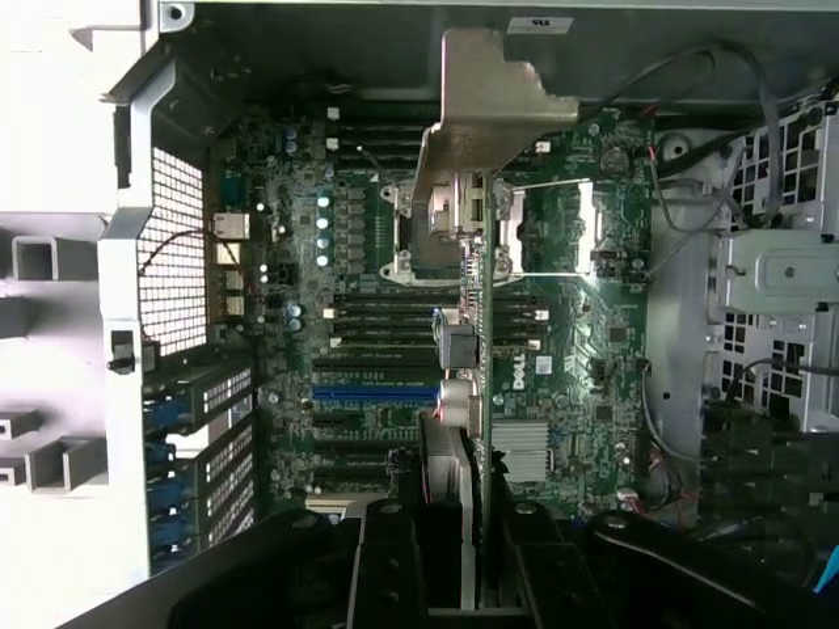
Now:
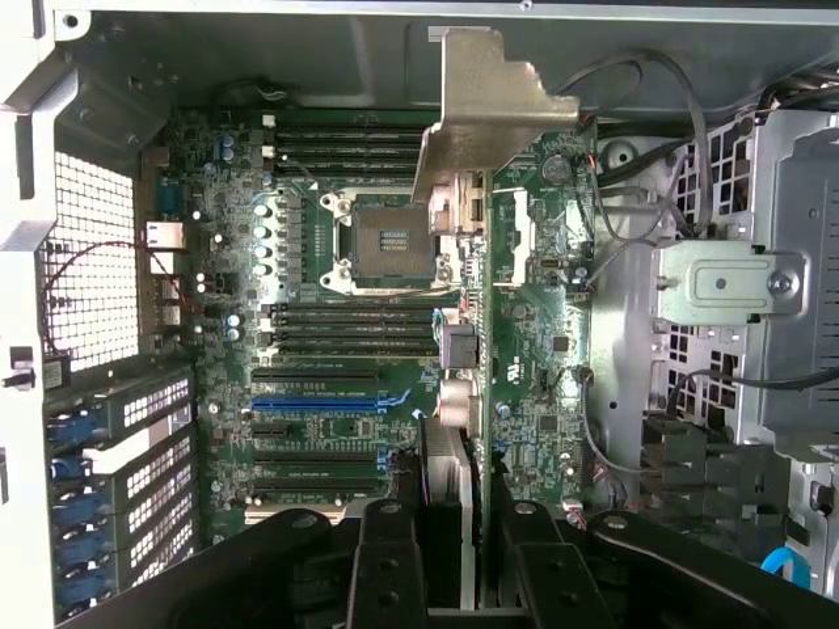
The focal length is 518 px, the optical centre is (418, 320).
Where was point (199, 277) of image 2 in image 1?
[262, 268]
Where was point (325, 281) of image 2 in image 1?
[385, 272]
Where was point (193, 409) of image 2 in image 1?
[253, 399]
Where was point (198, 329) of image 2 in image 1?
[260, 319]
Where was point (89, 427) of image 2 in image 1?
[175, 412]
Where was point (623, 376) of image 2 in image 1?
[676, 367]
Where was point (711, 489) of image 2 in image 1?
[776, 477]
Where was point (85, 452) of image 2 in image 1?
[169, 438]
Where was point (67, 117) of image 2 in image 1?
[160, 108]
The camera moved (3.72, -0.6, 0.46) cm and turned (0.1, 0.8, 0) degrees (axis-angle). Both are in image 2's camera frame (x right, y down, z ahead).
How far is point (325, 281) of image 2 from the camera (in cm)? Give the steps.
Same point in image 1: (385, 272)
Lens distortion: small
With the camera's turn undone = (385, 272) rotated by (-0.1, -0.8, 0) degrees = (378, 273)
Shift in x = 378 − 325 = 53 px
Pixels from centre = 378 − 418 = -40 px
Depth = (focal length × move right − pixels from centre × move ahead) ÷ shift = (518 × 3.72 − (-40) × 0.46) ÷ 53 = (1926.96 − (-18.4)) ÷ 53 = 1945.36 ÷ 53 = 36.7 cm
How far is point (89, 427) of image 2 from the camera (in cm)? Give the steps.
Same point in image 1: (175, 412)
Lens distortion: small
With the camera's turn undone = (175, 412) rotated by (-0.1, -0.8, 0) degrees = (166, 414)
Shift in x = 166 − 89 = 77 px
Pixels from centre = 166 − 418 = -252 px
Depth = (focal length × move right − pixels from centre × move ahead) ÷ shift = (518 × 3.72 − (-252) × 0.46) ÷ 77 = (1926.96 − (-115.92)) ÷ 77 = 2042.88 ÷ 77 = 26.5 cm
